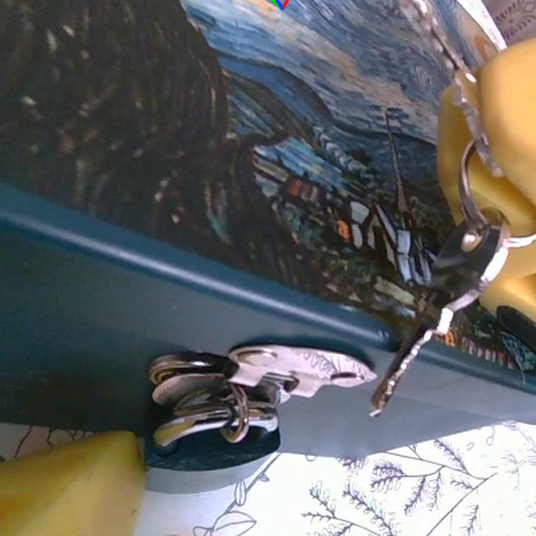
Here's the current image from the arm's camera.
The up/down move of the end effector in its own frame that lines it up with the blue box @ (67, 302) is 4.5 cm up.
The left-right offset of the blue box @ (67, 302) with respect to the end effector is 2.9 cm to the left.
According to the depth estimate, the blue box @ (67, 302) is 5.3 cm from the camera.
